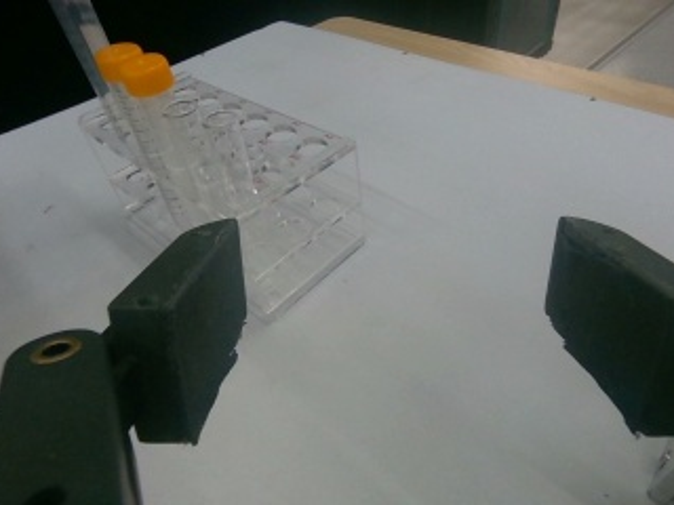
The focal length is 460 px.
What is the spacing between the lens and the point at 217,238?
3.63 inches

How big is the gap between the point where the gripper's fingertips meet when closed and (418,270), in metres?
0.152

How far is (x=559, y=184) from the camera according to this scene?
30.1 centimetres

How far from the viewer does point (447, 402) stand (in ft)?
0.662

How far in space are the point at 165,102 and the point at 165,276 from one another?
15.3 centimetres

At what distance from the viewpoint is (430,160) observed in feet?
1.100

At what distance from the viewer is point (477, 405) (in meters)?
0.199

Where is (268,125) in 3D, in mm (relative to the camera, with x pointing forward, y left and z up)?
(258, 38, 71)

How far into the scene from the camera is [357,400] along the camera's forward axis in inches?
8.18

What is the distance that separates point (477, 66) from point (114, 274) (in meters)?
0.411

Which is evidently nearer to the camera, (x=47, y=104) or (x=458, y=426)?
(x=458, y=426)

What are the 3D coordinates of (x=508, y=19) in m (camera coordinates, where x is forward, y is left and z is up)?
(1.524, -0.587, 0.796)

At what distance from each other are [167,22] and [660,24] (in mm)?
2462

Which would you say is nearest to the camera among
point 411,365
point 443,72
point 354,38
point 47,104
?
point 411,365

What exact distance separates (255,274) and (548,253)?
166mm

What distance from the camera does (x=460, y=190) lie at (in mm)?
308

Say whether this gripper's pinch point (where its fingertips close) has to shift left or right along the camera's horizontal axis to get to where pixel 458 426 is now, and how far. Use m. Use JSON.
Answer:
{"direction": "right", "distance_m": 0.037}

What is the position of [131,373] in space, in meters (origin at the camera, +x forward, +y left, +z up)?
(0.070, 0.031, -0.018)

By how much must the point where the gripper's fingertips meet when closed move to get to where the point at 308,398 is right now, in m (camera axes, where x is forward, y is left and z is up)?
(0.100, 0.028, -0.059)

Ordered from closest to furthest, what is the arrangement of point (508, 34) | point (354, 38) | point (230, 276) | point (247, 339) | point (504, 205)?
point (230, 276)
point (247, 339)
point (504, 205)
point (354, 38)
point (508, 34)

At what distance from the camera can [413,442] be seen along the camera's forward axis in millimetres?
191

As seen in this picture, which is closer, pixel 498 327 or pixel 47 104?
pixel 498 327

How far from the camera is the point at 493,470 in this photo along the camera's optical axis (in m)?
0.179

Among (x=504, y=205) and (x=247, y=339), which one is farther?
(x=504, y=205)

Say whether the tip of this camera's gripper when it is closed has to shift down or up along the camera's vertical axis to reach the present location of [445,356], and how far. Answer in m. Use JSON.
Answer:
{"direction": "down", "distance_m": 0.042}

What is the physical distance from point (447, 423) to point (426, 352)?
3.7 centimetres

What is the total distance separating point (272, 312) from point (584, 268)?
0.181m
